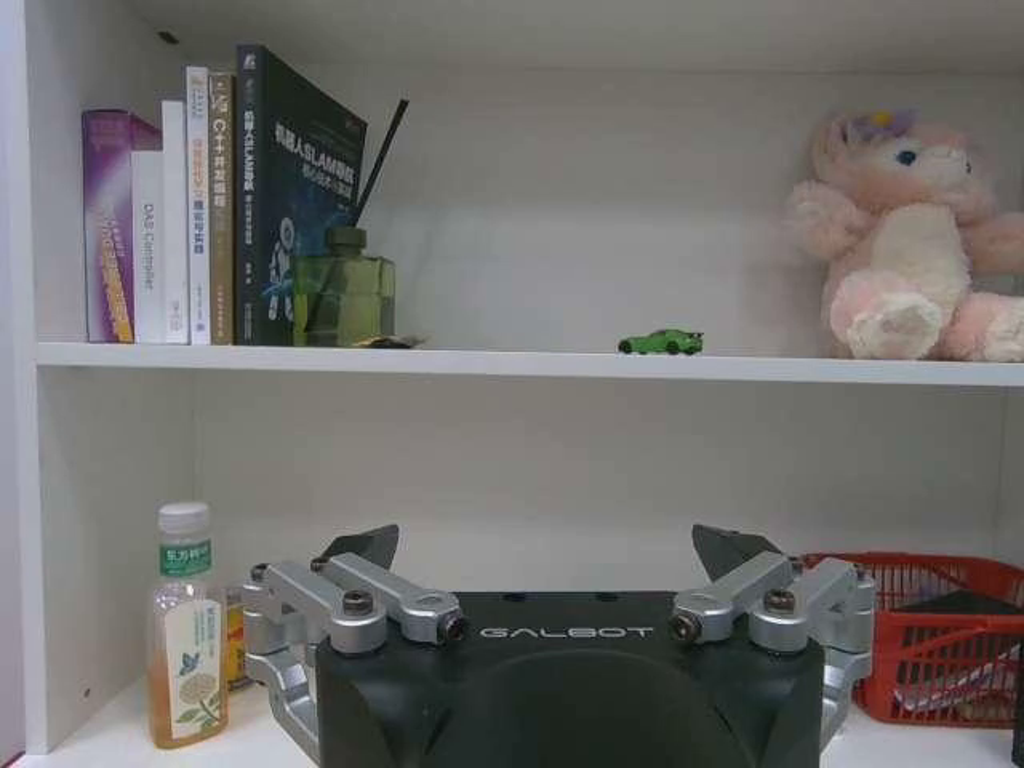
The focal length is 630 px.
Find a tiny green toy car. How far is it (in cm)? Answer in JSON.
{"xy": [660, 340], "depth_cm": 59.6}
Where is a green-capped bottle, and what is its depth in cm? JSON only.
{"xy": [186, 648], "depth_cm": 53.6}
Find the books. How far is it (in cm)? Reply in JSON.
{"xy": [226, 199], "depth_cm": 54.7}
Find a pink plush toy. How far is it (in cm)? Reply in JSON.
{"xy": [904, 240], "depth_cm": 60.9}
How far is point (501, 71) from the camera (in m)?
0.718
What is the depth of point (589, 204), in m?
0.729
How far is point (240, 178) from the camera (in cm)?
54.6
